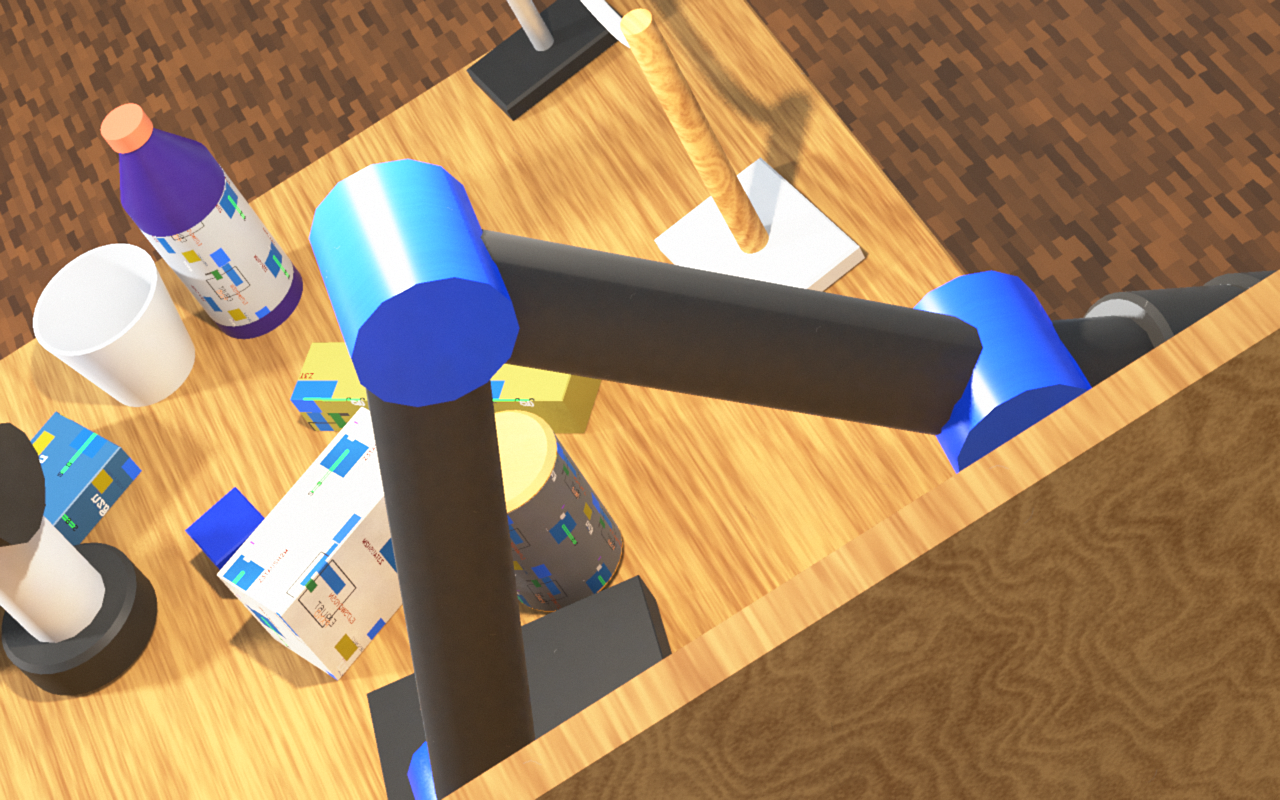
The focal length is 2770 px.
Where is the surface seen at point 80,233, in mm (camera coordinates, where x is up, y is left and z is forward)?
(187, 627, 3109)

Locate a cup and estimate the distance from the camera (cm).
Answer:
(103, 311), 188.6 cm

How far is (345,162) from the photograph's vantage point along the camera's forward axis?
1.940m

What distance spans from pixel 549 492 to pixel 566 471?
20 mm

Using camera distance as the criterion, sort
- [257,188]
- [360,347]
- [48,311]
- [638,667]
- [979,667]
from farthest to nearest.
[257,188]
[48,311]
[638,667]
[360,347]
[979,667]

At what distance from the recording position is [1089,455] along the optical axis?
0.890 metres

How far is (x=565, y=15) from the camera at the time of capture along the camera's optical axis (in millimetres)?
1922

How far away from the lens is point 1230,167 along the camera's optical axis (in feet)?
8.389

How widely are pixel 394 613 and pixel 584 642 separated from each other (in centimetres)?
15.7

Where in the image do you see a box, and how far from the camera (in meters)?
(324, 557), 1.625 meters

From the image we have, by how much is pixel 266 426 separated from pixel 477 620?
63.3 centimetres

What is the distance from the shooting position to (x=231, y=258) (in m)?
1.815

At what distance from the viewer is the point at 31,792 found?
170.7cm

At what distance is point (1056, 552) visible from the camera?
0.916 m

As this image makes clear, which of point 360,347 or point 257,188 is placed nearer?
point 360,347

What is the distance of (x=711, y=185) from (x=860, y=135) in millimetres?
1098

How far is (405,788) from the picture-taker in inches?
61.66

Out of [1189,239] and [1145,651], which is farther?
[1189,239]

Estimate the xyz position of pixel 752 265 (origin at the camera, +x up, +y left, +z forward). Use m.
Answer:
(0.083, -0.070, 1.721)
